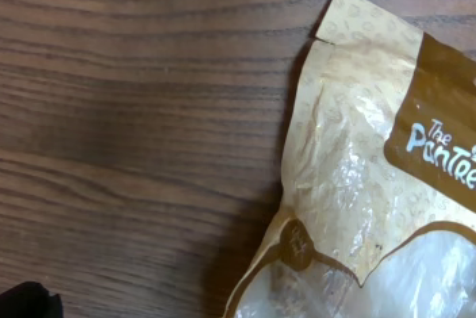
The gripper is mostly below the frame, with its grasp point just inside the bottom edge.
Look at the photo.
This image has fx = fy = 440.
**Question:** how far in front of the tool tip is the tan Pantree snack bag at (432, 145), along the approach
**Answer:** Around 3.7 inches forward.

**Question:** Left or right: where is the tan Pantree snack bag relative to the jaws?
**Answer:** Right, as far as I can tell.

